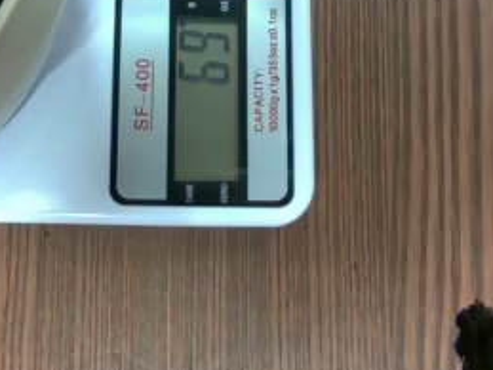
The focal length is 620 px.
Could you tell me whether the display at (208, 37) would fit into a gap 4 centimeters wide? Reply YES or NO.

YES

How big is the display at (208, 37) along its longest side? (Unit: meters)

0.05

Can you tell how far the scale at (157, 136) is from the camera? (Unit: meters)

0.19

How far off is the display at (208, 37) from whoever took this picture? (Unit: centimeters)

20

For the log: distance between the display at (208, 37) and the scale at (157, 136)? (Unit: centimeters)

4

